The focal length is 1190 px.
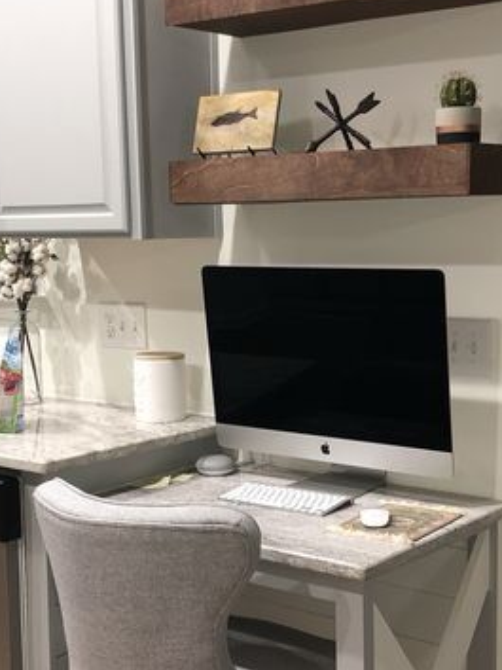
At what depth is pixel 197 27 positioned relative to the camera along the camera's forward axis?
9.03ft

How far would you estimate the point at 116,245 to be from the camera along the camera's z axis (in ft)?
10.8

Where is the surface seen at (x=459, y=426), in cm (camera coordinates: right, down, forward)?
(47, 21, 266)

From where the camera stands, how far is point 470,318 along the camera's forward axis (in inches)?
103

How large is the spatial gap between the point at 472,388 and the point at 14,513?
1.06m

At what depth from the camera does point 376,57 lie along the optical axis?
2.72 m

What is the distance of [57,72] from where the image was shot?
2922mm

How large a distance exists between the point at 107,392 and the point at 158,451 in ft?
1.65

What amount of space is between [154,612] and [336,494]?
0.65 meters

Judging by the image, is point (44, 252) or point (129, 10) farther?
point (44, 252)

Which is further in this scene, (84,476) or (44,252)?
(44,252)

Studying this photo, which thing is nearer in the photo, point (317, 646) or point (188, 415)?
point (317, 646)

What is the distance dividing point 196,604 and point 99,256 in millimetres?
1449

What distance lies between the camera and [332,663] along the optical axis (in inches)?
96.6

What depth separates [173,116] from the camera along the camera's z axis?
2.90 m

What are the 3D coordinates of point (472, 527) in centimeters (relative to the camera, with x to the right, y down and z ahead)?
(47, 40, 247)

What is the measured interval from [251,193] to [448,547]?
91 cm

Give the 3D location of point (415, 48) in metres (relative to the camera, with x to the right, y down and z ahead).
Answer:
(0.37, -0.63, 2.65)

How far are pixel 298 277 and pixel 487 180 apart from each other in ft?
1.64

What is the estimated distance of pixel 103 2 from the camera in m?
2.82

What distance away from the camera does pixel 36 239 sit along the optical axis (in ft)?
11.1
